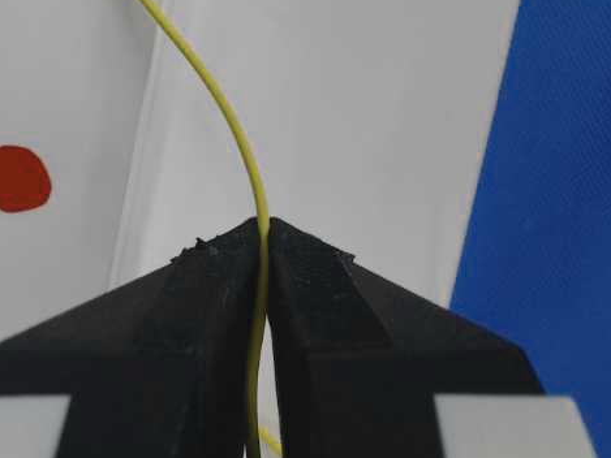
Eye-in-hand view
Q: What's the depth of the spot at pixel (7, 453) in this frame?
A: 6.5 centimetres
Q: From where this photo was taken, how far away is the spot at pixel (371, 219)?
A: 22.1 centimetres
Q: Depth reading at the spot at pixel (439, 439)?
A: 6.9 centimetres
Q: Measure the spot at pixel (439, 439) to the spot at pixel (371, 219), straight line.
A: 15.3 centimetres
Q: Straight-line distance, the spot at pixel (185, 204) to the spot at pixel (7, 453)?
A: 15.2 centimetres
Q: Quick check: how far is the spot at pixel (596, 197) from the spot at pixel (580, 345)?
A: 4.2 centimetres
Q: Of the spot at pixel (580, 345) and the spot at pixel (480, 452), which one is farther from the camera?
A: the spot at pixel (580, 345)
